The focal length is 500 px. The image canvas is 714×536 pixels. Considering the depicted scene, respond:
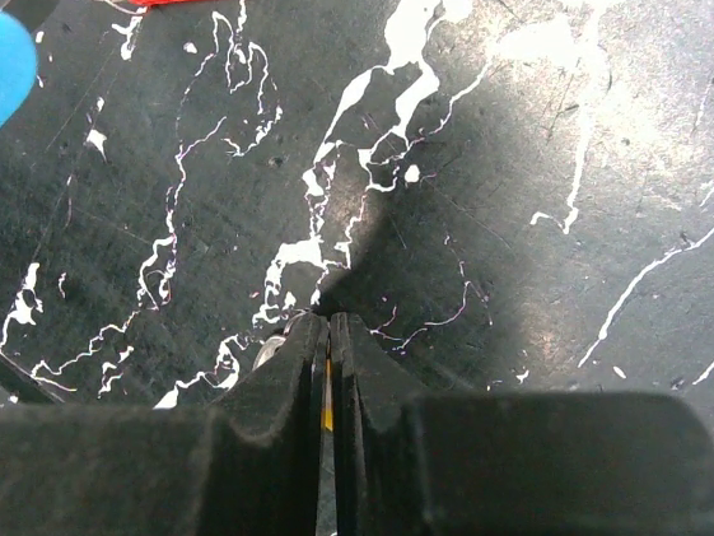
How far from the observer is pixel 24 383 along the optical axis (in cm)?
19.3

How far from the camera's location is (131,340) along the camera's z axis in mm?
171

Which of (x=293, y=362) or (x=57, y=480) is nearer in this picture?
(x=57, y=480)

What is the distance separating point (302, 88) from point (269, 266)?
2.08 inches

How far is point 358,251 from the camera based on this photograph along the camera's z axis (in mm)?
145

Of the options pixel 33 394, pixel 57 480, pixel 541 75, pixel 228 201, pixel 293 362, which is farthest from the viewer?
pixel 33 394

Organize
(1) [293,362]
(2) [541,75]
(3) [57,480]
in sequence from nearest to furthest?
(3) [57,480] → (1) [293,362] → (2) [541,75]

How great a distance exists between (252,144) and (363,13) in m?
0.046

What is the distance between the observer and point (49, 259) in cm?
16.8

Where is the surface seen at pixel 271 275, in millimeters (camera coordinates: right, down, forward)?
(-26, 2, 153)

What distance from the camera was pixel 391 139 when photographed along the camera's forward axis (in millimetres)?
134

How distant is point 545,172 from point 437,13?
4.8 cm

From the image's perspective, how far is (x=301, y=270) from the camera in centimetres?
15.0

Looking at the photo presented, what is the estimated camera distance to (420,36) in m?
0.126

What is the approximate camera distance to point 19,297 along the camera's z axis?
176 mm

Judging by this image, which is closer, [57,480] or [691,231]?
[57,480]

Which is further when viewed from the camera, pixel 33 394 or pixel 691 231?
pixel 33 394

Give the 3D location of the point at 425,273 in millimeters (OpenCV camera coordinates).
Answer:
(19, 1, 143)

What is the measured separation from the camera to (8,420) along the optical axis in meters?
0.033

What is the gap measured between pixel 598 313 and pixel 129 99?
0.484 feet

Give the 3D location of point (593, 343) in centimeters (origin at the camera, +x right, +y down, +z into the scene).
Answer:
(6.5, 2.1, 13.9)

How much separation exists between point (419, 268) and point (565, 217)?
0.134ft

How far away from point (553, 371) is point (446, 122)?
0.076 meters
